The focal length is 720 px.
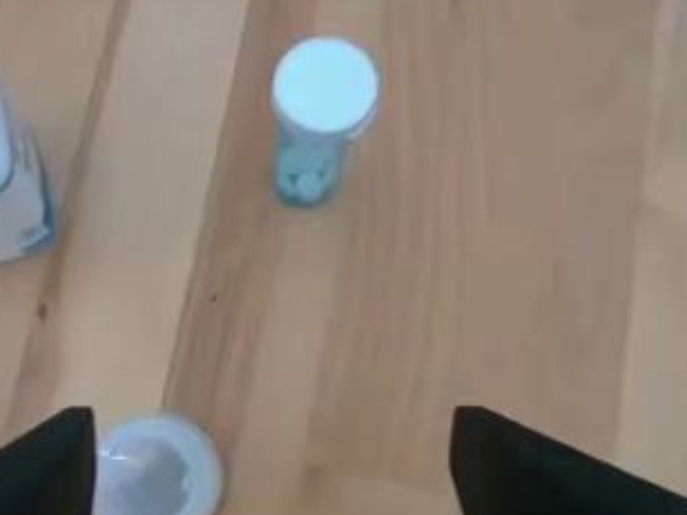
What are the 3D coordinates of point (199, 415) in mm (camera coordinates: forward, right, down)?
(220, -45, 50)

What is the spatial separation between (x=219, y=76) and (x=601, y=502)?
206 millimetres

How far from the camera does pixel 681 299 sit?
0.834 feet

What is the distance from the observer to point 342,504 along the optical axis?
0.22 meters

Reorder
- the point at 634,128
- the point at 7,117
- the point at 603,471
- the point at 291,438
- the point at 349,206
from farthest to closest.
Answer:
the point at 634,128, the point at 349,206, the point at 291,438, the point at 7,117, the point at 603,471

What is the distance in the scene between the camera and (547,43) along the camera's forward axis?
27.1cm

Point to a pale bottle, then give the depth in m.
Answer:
(157, 480), 0.161 m

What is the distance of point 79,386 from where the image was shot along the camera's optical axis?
0.22 metres

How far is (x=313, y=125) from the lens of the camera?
185mm

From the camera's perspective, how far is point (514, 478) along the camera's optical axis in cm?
8.9

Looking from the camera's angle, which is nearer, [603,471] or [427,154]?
[603,471]

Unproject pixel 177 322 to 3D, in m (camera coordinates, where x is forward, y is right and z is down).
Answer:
(0.226, -0.054, 0.021)

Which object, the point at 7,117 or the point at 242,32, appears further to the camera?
the point at 242,32

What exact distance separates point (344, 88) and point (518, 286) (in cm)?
9.6

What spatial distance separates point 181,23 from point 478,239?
0.412 feet

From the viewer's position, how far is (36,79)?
0.24m

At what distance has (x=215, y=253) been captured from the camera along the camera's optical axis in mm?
234

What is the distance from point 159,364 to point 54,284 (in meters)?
0.04
